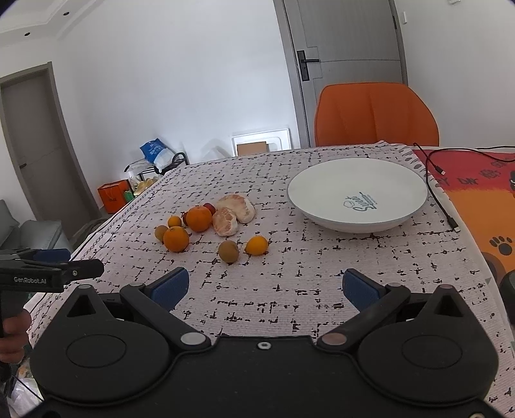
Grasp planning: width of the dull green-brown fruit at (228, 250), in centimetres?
2.5
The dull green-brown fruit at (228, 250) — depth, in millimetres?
286
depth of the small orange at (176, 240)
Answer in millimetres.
323
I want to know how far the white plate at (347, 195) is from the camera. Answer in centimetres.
36.6
